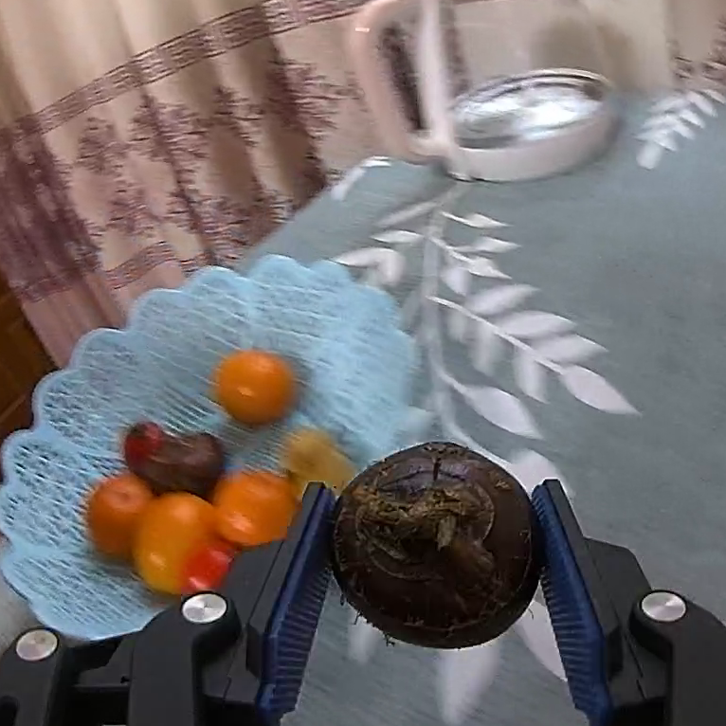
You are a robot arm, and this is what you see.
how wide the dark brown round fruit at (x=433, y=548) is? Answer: approximately 0.04 meters
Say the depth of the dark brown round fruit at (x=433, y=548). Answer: approximately 0.10 meters
